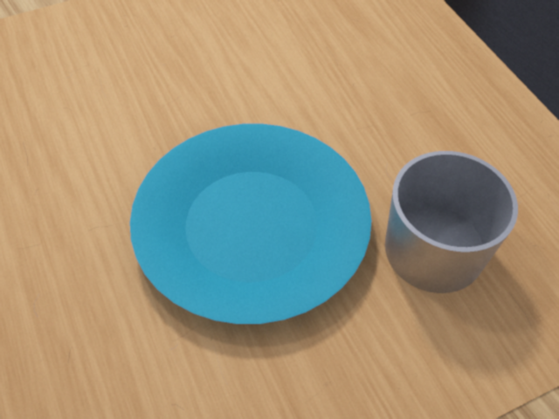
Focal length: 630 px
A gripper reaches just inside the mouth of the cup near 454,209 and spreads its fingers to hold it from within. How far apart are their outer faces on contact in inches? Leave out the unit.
3

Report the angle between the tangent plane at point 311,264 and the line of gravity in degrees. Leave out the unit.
64

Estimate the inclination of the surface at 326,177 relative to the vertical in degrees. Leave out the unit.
70

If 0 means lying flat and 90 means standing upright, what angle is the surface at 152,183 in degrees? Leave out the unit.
20

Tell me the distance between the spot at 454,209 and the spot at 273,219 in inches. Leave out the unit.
5

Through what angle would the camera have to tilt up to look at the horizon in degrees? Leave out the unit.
55

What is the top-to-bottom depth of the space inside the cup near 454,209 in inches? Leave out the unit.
2

